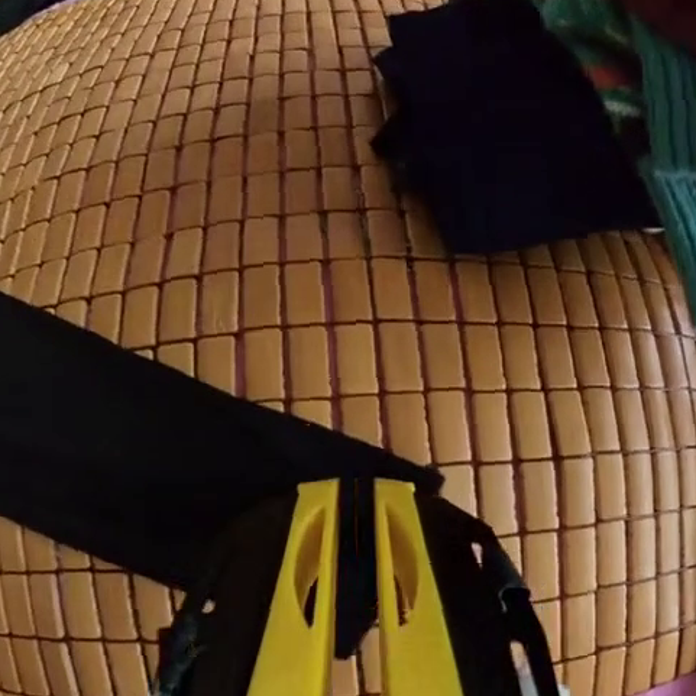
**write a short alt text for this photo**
yellow-tipped gripper over dark fabric on a tiled mat

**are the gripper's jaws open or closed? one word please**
closed

**Answer this for the image: pixel (177, 188) closer to the camera than pixel (62, 685)? (Y/N)**
N

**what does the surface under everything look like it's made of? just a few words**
small bamboo or wood tiles

